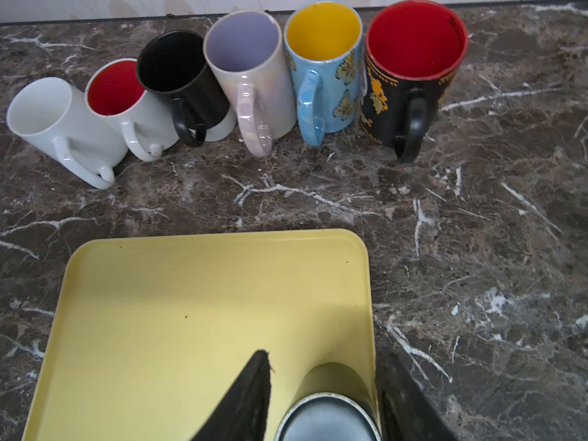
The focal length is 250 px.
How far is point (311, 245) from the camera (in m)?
0.311
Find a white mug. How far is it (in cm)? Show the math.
Position in the image: (147, 124)
Edge pixels: (110, 126), (155, 95)
Apparent size = sqrt((155 - 110)^2 + (126 - 95)^2) = 55 px
Actual size ≈ 6.4 cm
Depth = focal length * actual size / apparent size = 250 * 6.4 / 55 = 29.1 cm
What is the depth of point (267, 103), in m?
0.294
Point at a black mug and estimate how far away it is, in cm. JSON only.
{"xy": [174, 73], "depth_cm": 32.5}
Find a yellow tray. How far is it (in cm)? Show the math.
Position in the image: (171, 306)
Edge pixels: (47, 346), (372, 333)
Apparent size = sqrt((372 - 47)^2 + (346 - 333)^2) = 325 px
Actual size ≈ 38.0 cm
Depth = focal length * actual size / apparent size = 250 * 38.0 / 325 = 29.2 cm
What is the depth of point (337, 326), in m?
0.283
